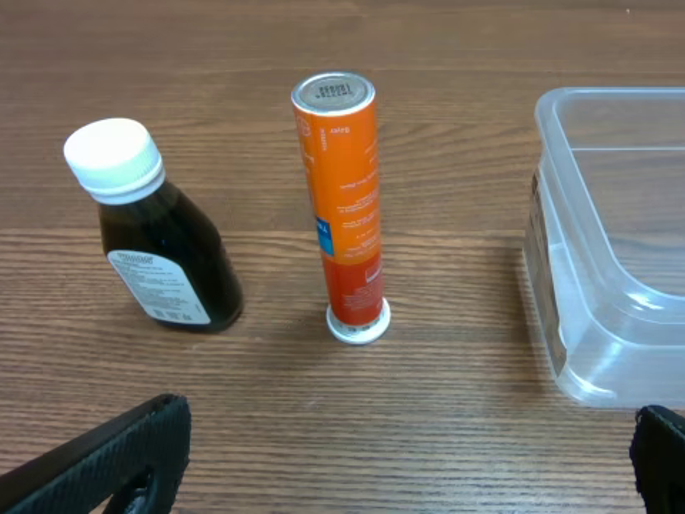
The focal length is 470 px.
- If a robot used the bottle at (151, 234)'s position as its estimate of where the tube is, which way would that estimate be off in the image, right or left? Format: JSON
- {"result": "left"}
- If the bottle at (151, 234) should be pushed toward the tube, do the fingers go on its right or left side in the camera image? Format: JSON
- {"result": "left"}
